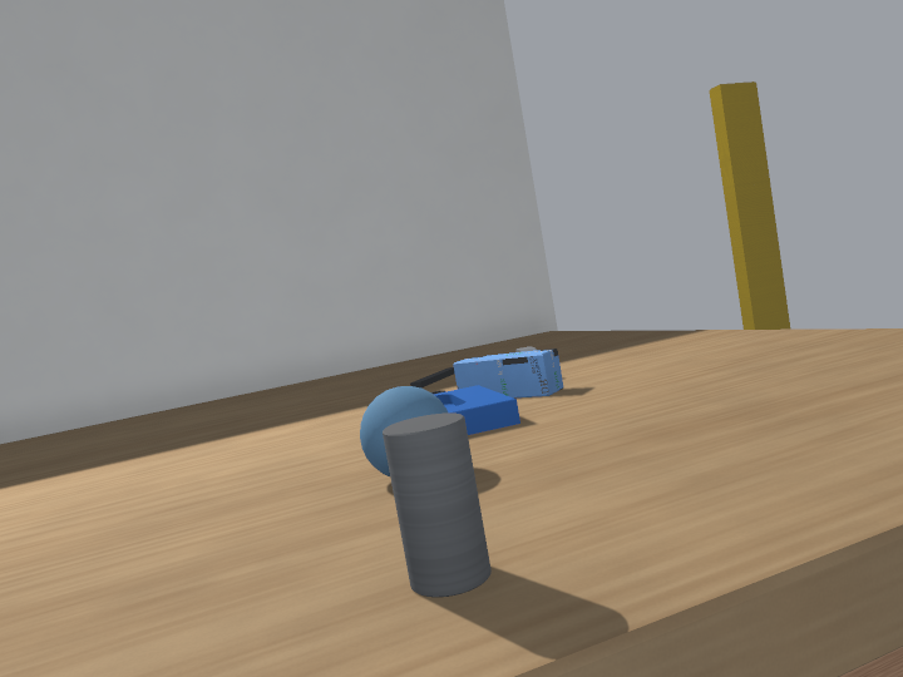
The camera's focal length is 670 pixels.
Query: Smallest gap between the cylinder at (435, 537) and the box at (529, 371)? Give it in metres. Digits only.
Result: 0.245
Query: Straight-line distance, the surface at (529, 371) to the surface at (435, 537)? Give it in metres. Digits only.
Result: 0.271
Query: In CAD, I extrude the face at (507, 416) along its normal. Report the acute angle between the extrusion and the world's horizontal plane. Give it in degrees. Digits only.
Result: 0
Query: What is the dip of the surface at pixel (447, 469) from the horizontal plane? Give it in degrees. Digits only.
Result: 90
